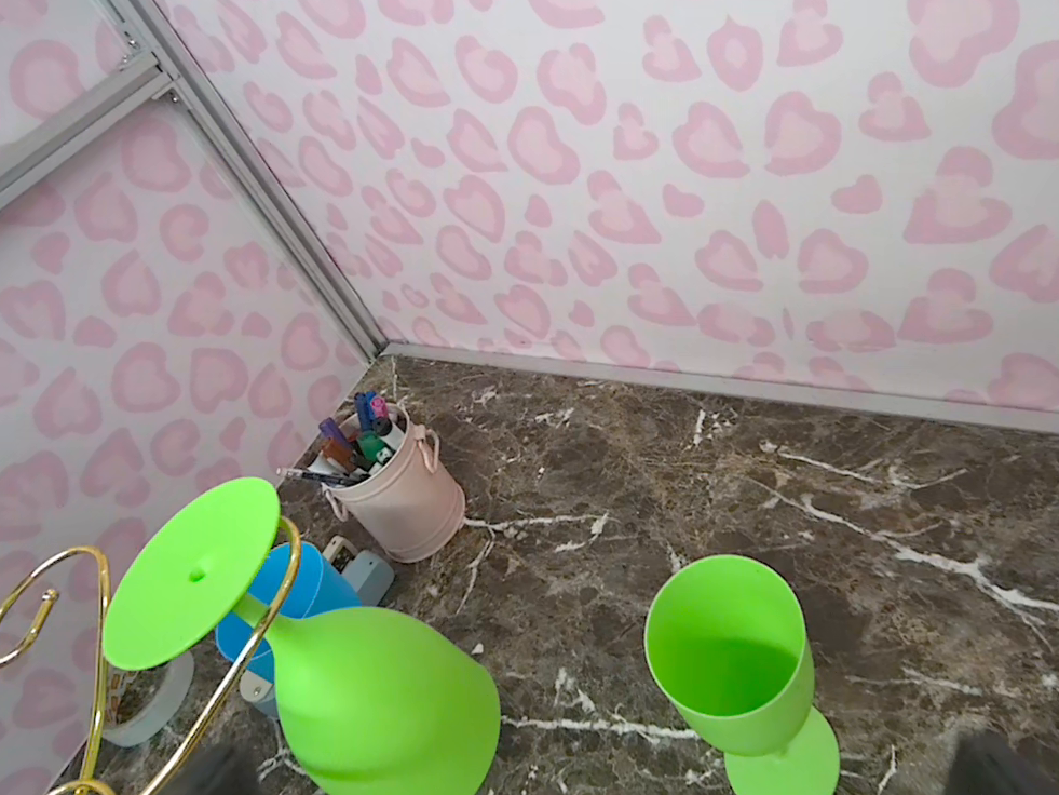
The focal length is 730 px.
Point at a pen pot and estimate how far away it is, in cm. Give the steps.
Position in the image: (405, 501)
Edge pixels: (368, 533), (439, 455)
Size in pixels = √((439 − 368)² + (533 − 455)²) = 105 px
Actual size ≈ 9.2 cm
Depth = focal length × actual size ÷ size in pixels = 730 × 9.2 ÷ 105 = 64.0 cm
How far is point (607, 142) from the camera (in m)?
0.610
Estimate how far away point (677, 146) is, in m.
0.582
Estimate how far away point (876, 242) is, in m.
0.561
